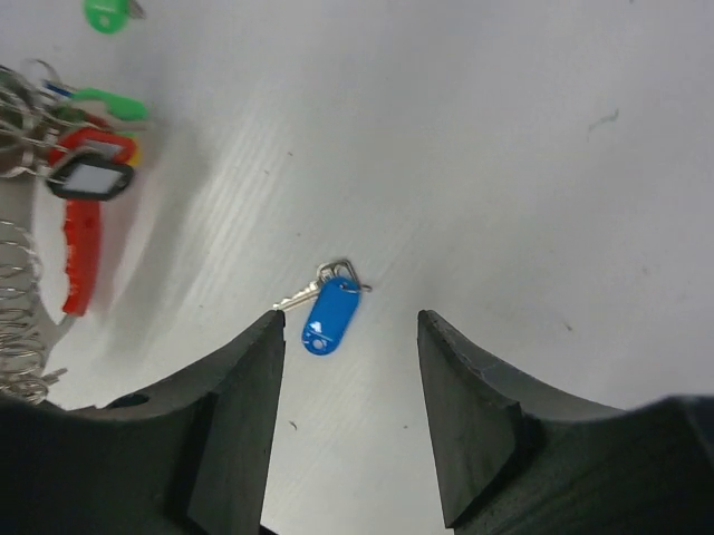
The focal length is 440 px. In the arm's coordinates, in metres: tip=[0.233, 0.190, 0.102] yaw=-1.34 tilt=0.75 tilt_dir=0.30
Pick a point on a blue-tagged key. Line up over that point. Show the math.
Blue-tagged key: at (328, 317)
Spot straight below the gripper: (363, 276)
Error right in the image ≈ -0.019 m
Error up in the image ≈ -0.022 m
Image right, in the arm's axes = (cos(yaw), sin(yaw)) = (cos(-1.34), sin(-1.34)) = (0.229, -0.973)
Image up, in the arm's axes = (-sin(yaw), cos(yaw)) = (0.973, 0.229)
Move = error right · image right + error up · image up = -0.019 · (0.229, -0.973) + (-0.022) · (0.973, 0.229) = (-0.026, 0.013) m
New position = tip + move = (0.233, 0.190) + (-0.026, 0.013) = (0.207, 0.203) m
Length of the move = √((-0.026)² + 0.013²) = 0.029 m
Lined up before moving (within 0.02 m)? 0.029 ≥ 0.02, so no
